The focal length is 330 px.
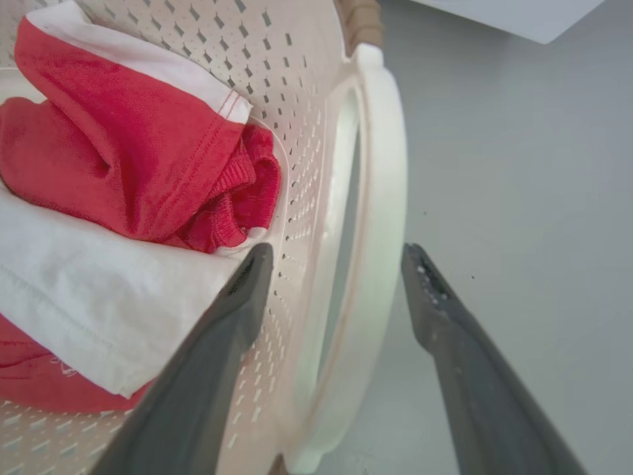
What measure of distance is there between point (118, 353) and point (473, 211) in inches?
10.45

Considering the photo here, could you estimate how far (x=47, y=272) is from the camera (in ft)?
0.567

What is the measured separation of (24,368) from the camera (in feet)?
0.571

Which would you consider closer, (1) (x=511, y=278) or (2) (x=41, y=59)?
(2) (x=41, y=59)

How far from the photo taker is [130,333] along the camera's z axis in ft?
0.613

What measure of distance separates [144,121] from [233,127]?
0.169 ft

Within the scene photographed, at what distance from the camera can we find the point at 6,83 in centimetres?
22.4

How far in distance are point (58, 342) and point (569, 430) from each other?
1.192ft

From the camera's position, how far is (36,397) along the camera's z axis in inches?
6.84

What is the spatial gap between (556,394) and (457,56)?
0.291 meters

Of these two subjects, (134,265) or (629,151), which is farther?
(629,151)

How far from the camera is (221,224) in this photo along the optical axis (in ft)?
0.704

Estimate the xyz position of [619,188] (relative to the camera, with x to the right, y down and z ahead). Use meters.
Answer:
(0.265, -0.043, 0.267)

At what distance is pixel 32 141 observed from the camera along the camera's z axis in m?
0.182

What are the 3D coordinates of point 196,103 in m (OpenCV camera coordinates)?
(-0.074, -0.082, 0.200)

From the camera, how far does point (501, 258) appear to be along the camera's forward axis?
0.259 m

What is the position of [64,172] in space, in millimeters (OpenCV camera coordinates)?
(-139, -36, 181)

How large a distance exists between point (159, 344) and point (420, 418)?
0.640ft

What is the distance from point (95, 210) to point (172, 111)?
0.072 metres

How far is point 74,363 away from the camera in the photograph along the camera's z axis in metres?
0.176
